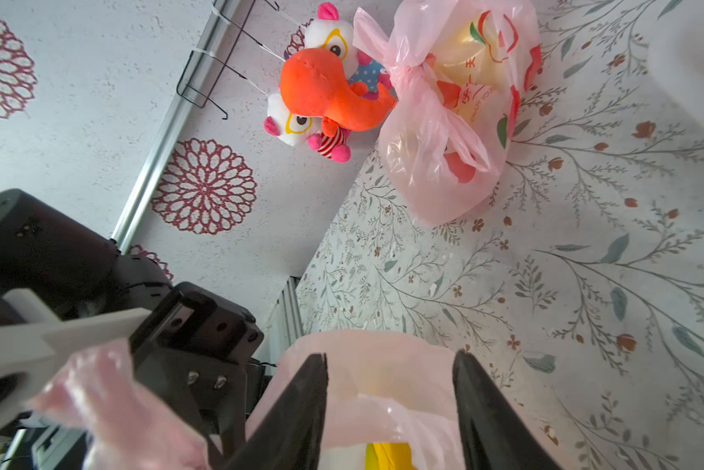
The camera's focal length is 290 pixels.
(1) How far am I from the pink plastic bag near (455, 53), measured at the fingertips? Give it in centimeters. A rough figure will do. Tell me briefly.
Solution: roughly 36 cm
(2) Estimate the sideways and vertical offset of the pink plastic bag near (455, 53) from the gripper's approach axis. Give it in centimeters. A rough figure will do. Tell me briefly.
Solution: The gripper should go 8 cm right and 9 cm up.
